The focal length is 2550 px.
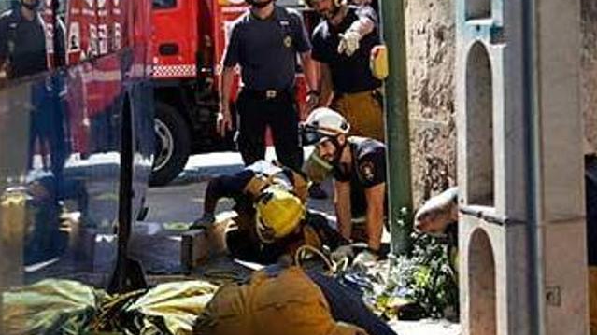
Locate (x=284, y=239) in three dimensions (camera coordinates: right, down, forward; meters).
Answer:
(-0.08, 0.41, 14.52)

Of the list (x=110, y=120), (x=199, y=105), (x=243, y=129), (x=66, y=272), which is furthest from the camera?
(x=199, y=105)

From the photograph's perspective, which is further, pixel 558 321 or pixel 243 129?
pixel 243 129

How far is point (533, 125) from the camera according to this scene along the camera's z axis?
22.2 feet

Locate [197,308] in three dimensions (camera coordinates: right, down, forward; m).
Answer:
(-0.46, 0.65, 11.76)

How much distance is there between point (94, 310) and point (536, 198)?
384cm

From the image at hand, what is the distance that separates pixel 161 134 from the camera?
938 inches

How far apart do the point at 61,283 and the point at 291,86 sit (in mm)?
10742

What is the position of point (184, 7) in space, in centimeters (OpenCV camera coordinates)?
(-107, -150, 2403)

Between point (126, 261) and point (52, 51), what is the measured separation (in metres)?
6.91

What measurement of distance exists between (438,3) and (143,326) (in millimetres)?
3770

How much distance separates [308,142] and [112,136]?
4715 mm

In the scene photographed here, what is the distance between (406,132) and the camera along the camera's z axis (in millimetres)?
15204

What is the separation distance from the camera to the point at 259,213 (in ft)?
47.6

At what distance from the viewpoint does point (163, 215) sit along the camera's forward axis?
68.3 ft

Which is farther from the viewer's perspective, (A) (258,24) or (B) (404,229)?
(A) (258,24)

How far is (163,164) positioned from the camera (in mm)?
23627

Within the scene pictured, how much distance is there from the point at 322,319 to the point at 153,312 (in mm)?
3057

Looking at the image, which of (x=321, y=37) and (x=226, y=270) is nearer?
(x=226, y=270)

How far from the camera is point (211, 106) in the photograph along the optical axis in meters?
24.5

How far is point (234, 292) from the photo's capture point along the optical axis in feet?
29.4

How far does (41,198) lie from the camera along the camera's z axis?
7.40m

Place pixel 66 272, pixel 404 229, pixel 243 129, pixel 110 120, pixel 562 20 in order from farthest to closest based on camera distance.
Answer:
pixel 243 129 > pixel 404 229 > pixel 110 120 > pixel 66 272 > pixel 562 20
